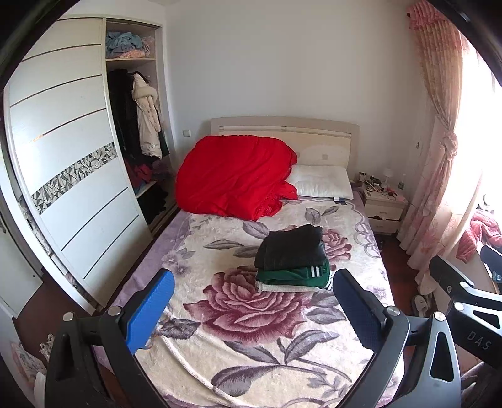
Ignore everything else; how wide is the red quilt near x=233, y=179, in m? about 0.912 m
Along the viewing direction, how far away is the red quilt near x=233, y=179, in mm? about 1368 mm
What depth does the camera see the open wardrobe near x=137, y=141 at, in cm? about 209.6 cm
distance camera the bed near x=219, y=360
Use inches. about 20.8 in
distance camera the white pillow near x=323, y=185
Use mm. about 1452 mm
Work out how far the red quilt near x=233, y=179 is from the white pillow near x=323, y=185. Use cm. about 71.0 cm
